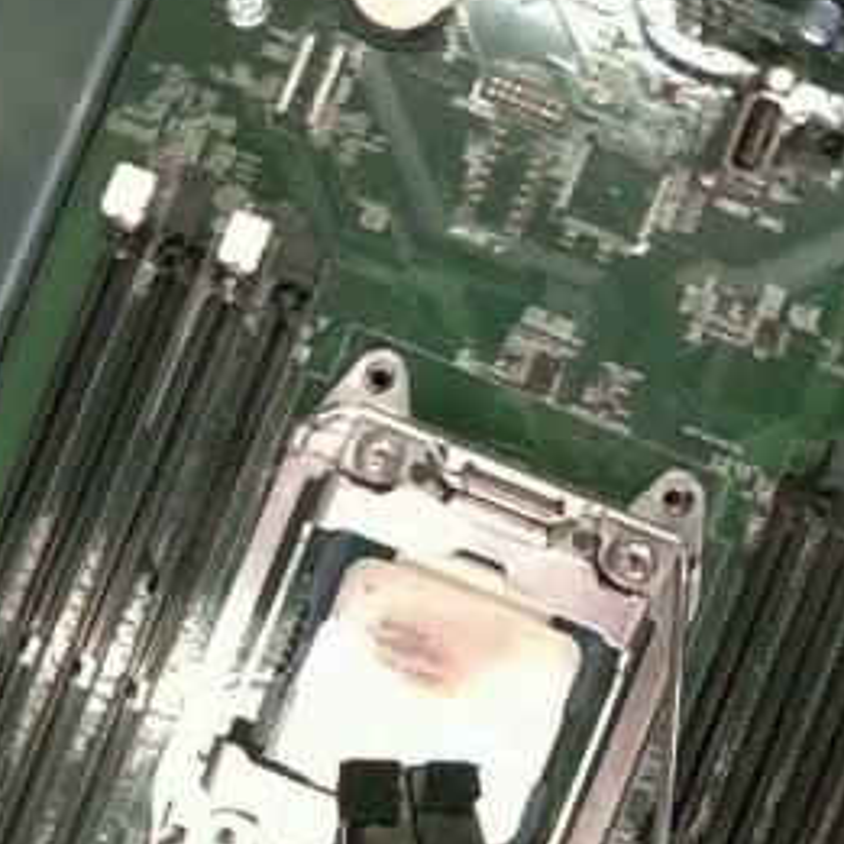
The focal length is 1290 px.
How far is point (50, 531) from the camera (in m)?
0.222
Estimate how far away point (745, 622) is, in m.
0.220
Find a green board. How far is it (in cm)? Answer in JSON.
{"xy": [609, 308], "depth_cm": 22.5}
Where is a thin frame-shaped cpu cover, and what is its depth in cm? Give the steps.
Pixel: (422, 583)
Edges: (225, 606), (637, 769)
Size in pixels = √((637 - 225)² + (769 - 606)²) = 443 px
Real size ≈ 7.6 cm
Distance = focal length · real size / size in pixels = 1290 · 7.6 / 443 = 22.1 cm
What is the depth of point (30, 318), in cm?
22.4
